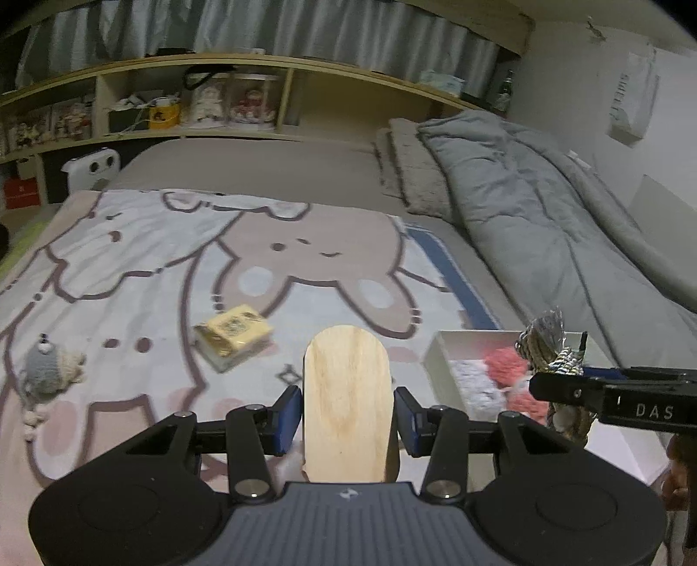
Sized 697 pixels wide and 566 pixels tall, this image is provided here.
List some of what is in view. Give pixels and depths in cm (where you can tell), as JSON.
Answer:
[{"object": "rounded wooden block", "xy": [347, 404], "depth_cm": 13.9}, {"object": "folded grey duvet", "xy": [544, 209], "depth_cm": 66.0}, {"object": "yellow packet", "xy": [236, 336], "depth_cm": 31.9}, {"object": "white box", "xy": [440, 361], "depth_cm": 34.8}, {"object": "cartoon blanket", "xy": [152, 261], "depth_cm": 40.1}, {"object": "small grey knitted toy", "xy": [48, 370]}]

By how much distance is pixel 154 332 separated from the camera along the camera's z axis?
0.316 metres

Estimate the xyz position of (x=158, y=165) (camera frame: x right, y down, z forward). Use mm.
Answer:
(-502, -404, 678)

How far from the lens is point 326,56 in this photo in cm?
102.1

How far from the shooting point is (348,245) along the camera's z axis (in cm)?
54.8

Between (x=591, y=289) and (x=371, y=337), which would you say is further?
(x=591, y=289)

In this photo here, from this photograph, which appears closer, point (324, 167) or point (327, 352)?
point (327, 352)

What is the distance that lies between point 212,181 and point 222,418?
598 millimetres

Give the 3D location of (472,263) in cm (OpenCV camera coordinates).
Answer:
(27.0, -12.1, 66.8)

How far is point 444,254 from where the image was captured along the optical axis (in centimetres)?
61.1

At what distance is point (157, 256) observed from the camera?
414mm

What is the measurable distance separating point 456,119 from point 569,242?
45.5 cm

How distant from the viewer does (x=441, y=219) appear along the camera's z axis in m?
0.827

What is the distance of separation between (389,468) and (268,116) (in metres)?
1.184

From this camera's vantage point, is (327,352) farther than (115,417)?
No

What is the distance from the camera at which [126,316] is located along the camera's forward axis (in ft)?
1.048

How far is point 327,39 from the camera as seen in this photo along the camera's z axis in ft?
3.173

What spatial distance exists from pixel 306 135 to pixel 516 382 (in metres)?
1.094
